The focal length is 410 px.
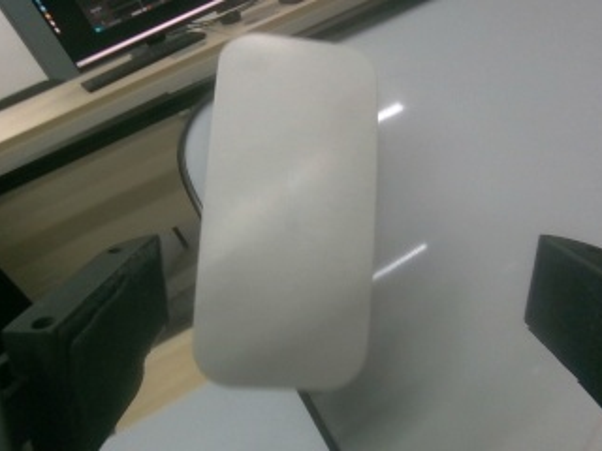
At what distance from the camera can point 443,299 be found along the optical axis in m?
0.178

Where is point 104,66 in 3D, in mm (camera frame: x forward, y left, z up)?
(1607, 774, 626)

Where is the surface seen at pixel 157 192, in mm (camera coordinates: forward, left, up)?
(1457, 512, 117)

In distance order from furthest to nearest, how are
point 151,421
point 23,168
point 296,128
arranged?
point 23,168 > point 151,421 > point 296,128

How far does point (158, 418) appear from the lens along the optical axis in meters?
0.361

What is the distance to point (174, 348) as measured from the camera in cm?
45.4

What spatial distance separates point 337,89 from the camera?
0.507 ft

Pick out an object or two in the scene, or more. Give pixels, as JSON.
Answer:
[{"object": "white eraser", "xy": [286, 217]}]

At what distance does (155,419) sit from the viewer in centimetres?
36.2

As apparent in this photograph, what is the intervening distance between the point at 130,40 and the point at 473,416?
1797 mm

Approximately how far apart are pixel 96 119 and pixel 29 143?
0.201 metres

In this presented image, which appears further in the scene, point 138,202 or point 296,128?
point 138,202

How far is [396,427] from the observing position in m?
0.166

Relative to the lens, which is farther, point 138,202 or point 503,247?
point 138,202

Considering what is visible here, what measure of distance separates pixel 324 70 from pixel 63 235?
147.7 cm

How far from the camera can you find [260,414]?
336mm

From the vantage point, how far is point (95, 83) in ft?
4.521

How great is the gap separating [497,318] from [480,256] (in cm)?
2.8
